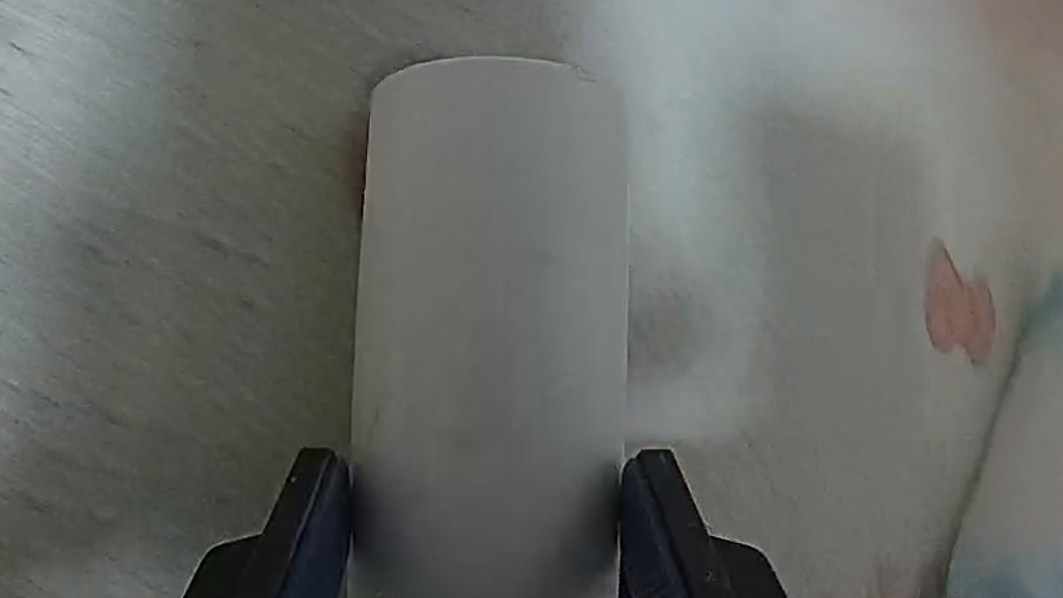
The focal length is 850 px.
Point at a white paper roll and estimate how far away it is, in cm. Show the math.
Location: (495, 213)
Opposite edges: (354, 385), (625, 396)
Size in pixels = √((625 − 354)² + (396 − 385)²) = 271 px
Actual size ≈ 3.8 cm
Depth = focal length × actual size / size in pixels = 850 × 3.8 / 271 = 11.9 cm
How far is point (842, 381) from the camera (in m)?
0.222
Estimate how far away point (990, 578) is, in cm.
22.1
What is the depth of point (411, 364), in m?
0.112
